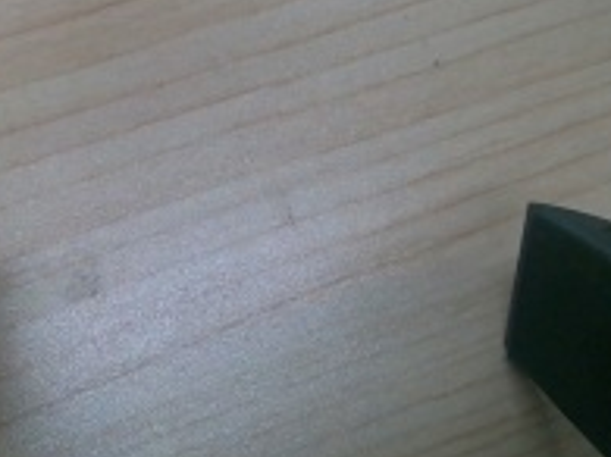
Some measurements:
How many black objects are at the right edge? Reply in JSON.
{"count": 1}
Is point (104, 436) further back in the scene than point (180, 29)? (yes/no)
no
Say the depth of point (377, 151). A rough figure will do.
approximately 124 mm
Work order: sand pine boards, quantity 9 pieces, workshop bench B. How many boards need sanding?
The work order lists 9 pieces.
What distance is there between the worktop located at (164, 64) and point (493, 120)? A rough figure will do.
approximately 60 mm
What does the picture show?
It shows a close view of a light wooden surface with part of a dark, angular object at the right.
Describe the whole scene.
A pale wooden surface with grain lines running diagonally fills most of the view. A dark, angular object juts in from the right edge, and a patch of light gives the lower left a whitish sheen. A few small dark marks are scattered on the wood.
